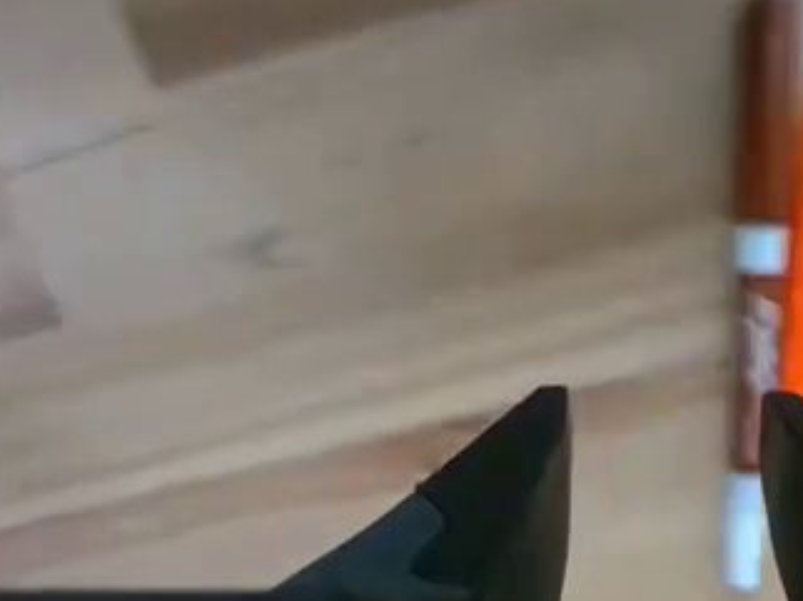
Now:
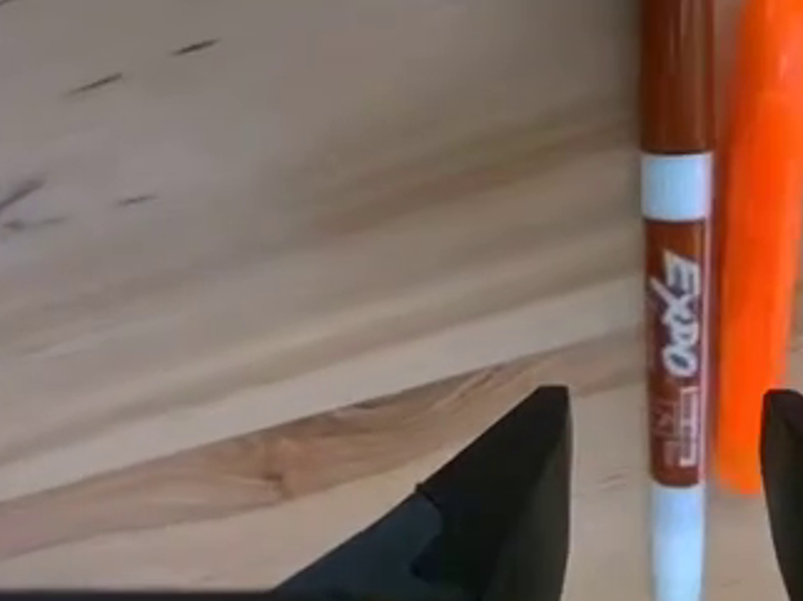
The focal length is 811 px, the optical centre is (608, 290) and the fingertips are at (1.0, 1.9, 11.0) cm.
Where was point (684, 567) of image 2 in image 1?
[747, 539]
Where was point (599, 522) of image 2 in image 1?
[680, 508]
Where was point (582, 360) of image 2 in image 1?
[677, 377]
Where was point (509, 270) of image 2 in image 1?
[627, 307]
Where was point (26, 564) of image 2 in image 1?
[229, 528]
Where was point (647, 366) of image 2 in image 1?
[732, 383]
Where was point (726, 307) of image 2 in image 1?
[790, 340]
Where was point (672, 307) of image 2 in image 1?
[759, 337]
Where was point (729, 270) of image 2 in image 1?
[793, 312]
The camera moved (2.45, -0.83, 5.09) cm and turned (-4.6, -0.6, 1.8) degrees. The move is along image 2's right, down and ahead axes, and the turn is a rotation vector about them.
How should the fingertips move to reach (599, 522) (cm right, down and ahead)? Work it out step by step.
Same point in image 1: (680, 508)
Lens distortion: small
With the camera's turn undone = (680, 508) rotated by (4.6, 0.6, -1.8) degrees = (693, 437)
Disparity in x = 693 − 599 = 94 px
Pixels from centre = 693 − 608 = 85 px
Depth = (focal length × move right − pixels from centre × move ahead) / disparity = (811 × 2.45 − 85 × 5.09) / 94 = (1986.95 − 432.65) / 94 = 1554.3 / 94 = 16.5 cm
Right of the camera = (x − centre x) × depth / focal length = (599 − 608) × 16.5 / 811 = -0.2 cm
Down from the camera = (y − centre y) × depth / focal length = (522 − 290) × 16.5 / 811 = 4.7 cm
Offset = (right, down, depth) − fingertips = (-0.2, 4.7, 16.5) − (1.0, 1.9, 11.0) = (-1.2, 2.8, 5.5) cm
Between the fingers? no
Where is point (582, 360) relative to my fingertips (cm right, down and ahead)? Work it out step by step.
Same point in image 1: (677, 377)
Lens distortion: small
With the camera's turn undone = (677, 377) rotated by (4.6, 0.6, -1.8) degrees = (687, 309)
Disparity in x = 687 − 582 = 105 px
Pixels from centre = 687 − 608 = 79 px
Depth = (focal length × move right − pixels from centre × move ahead) / disparity = (811 × 2.45 − 79 × 5.09) / 105 = (1986.95 − 402.11) / 105 = 1584.84 / 105 = 15.1 cm
Right of the camera = (x − centre x) × depth / focal length = (582 − 608) × 15.1 / 811 = -0.5 cm
Down from the camera = (y − centre y) × depth / focal length = (360 − 290) × 15.1 / 811 = 1.3 cm
Offset = (right, down, depth) − fingertips = (-0.5, 1.3, 15.1) − (1.0, 1.9, 11.0) = (-1.5, -0.6, 4.1) cm
Between the fingers? no
